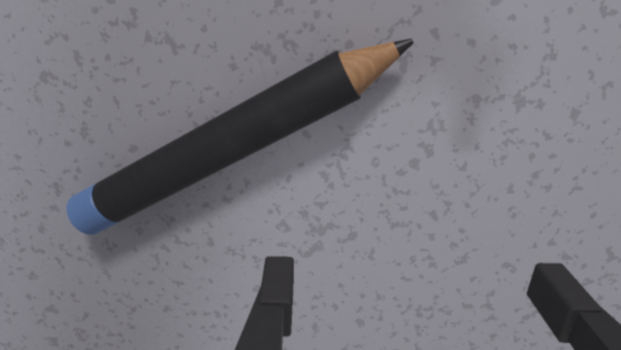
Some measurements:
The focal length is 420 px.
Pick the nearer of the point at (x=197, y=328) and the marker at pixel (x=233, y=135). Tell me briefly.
That's the marker at pixel (x=233, y=135).
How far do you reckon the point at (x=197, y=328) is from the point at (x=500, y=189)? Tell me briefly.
roughly 15.3 cm
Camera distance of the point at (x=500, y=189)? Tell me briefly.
Approximately 16.5 cm.
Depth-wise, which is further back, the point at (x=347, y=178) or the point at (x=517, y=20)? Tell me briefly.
My answer is the point at (x=347, y=178).
